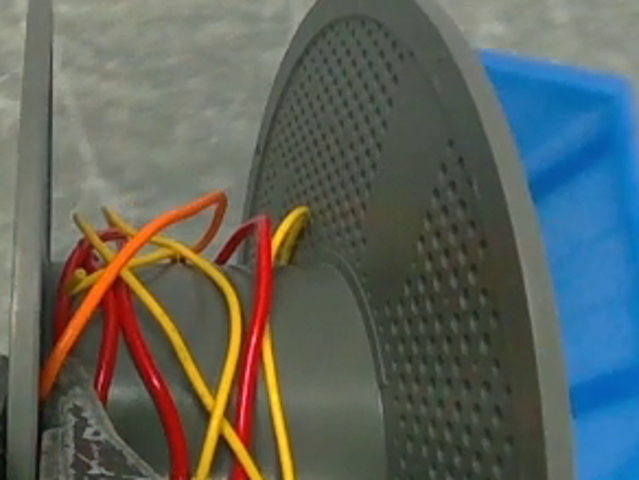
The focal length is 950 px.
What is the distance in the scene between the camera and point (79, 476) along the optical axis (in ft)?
0.304

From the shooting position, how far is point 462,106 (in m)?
0.152

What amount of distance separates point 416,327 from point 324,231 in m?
0.045

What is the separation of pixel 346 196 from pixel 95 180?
384 millimetres

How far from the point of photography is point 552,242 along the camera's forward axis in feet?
1.988

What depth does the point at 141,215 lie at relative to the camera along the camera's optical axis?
21.72 inches

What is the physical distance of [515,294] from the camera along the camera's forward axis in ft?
0.440

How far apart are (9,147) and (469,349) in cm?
44.2

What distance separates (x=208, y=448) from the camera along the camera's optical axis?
0.158 metres

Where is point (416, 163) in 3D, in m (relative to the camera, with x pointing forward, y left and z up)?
(0.164, -0.015, 0.012)

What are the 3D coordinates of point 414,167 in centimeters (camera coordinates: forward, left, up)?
(16.5, -1.5, 1.2)

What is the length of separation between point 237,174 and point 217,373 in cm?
43.1

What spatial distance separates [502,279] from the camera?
138 mm

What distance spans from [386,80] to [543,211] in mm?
460

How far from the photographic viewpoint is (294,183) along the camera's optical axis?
220 mm

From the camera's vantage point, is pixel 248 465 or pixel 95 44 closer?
pixel 248 465

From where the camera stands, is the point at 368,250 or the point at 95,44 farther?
the point at 95,44

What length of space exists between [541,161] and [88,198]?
0.276 metres

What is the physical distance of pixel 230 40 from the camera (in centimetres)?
63.0

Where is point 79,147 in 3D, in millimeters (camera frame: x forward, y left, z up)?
(552, 142, 55)
